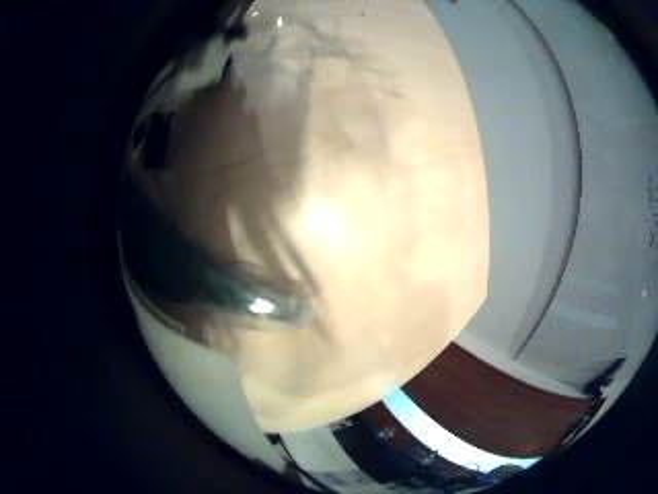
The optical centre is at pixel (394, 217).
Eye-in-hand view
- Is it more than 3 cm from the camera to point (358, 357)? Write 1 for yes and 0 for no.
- 1
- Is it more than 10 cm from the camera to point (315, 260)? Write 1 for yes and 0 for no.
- 0
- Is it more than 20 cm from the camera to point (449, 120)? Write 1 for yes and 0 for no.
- 0
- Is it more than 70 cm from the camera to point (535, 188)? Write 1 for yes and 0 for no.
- 0
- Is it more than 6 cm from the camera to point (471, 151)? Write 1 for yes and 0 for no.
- 1
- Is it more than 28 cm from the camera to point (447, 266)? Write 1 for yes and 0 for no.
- 0
